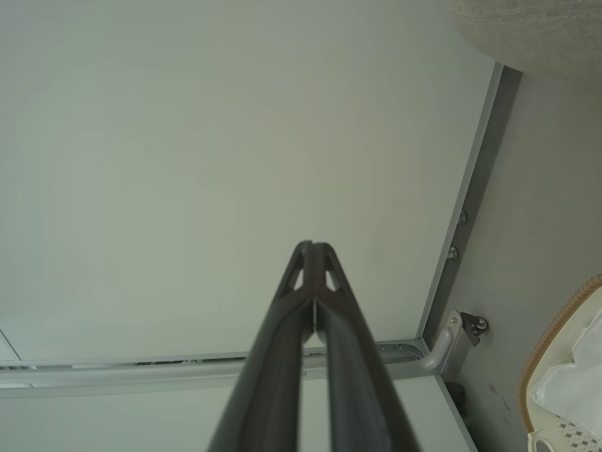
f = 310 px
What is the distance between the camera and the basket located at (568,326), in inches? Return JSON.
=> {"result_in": 14.5}
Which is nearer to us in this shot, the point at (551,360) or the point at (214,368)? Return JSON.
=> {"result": "point at (551,360)"}
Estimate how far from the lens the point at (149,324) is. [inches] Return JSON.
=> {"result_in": 32.6}
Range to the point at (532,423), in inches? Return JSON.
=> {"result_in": 16.2}
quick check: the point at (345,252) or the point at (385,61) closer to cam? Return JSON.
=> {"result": "point at (385,61)"}
